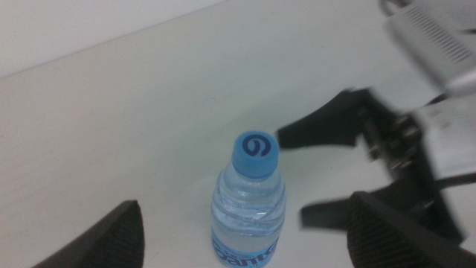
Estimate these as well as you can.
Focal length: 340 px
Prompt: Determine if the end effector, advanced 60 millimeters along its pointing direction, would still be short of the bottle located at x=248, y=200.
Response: yes

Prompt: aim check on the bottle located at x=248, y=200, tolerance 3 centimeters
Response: no

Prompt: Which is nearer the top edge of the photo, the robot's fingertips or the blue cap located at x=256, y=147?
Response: The blue cap located at x=256, y=147 is nearer the top of the photo than the robot's fingertips.

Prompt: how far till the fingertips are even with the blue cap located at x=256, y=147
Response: 108 millimeters along the approach axis.

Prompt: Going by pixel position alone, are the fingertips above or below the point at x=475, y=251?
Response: In the image, the fingertips are above the point at x=475, y=251.

